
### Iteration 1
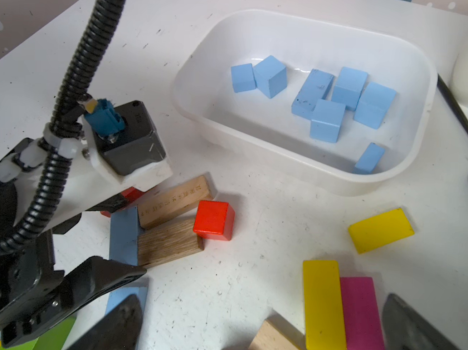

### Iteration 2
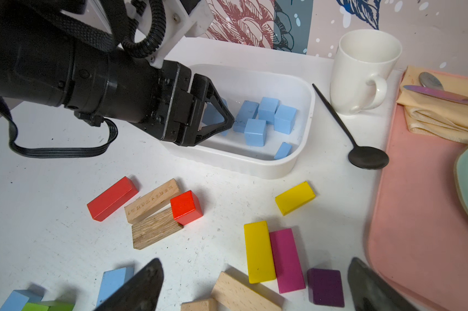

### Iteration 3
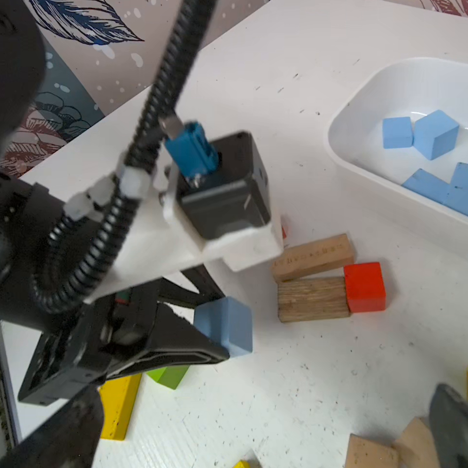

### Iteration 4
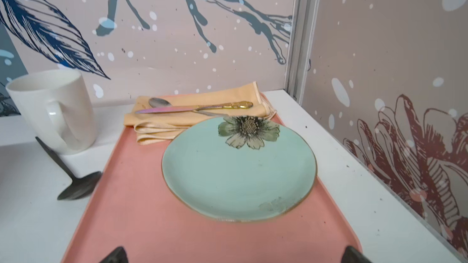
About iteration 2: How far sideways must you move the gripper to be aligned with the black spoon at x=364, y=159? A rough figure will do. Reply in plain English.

In the left-right direction, the black spoon at x=364, y=159 is displaced from the claw by 15 centimeters to the right.

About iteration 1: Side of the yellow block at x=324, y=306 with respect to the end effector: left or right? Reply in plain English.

Horizontally, the yellow block at x=324, y=306 is offset from the gripper to the right.

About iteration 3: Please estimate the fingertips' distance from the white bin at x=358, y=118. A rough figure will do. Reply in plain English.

From the fingertips, the distance to the white bin at x=358, y=118 comes to 32 centimeters.

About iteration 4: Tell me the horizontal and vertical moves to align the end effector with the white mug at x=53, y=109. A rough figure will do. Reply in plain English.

Aiming the tool tip at the white mug at x=53, y=109 without moving forward requires 22 centimeters to the left and 0 centimeters up.

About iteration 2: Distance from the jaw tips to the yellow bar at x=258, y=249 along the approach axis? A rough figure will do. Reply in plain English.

Along where the gripper points, the separation between its tips and the yellow bar at x=258, y=249 is 8 centimeters.

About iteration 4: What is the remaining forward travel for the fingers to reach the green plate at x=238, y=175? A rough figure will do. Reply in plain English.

The fingertips would draw even with the green plate at x=238, y=175 after a forward move of 16 centimeters.

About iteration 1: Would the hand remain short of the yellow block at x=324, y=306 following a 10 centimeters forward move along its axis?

No.

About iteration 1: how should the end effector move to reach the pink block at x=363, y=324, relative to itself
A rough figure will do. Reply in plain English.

Relative to the gripper's fingertips, the pink block at x=363, y=324 is positioned 8 centimeters to the right, 10 centimeters down and 5 centimeters forward.

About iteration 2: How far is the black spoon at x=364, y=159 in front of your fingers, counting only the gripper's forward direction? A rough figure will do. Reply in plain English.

Moving straight along its axis, the tool tip reaches the level of the black spoon at x=364, y=159 after 18 centimeters.

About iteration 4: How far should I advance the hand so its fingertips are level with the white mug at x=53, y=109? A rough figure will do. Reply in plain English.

For the fingertips to be even with the white mug at x=53, y=109, the arm must advance 17 centimeters.

